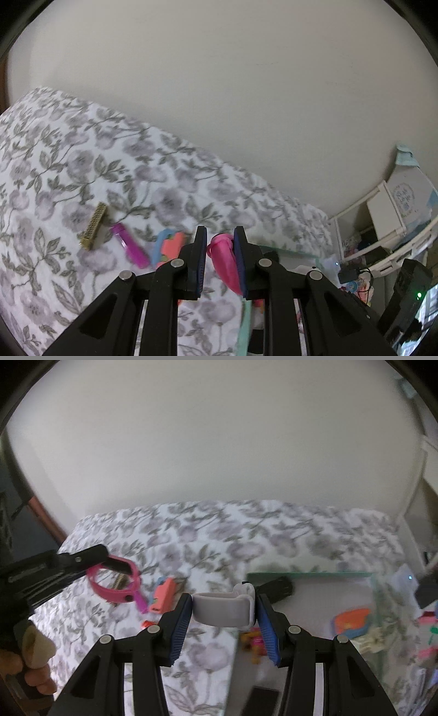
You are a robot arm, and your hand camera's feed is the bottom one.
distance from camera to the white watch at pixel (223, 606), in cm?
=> 10.3 cm
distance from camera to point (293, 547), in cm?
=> 29.5 cm
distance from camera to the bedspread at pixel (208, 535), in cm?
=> 35.9 cm
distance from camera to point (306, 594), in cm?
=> 23.7 cm
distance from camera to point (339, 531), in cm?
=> 29.4 cm
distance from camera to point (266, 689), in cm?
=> 15.3 cm
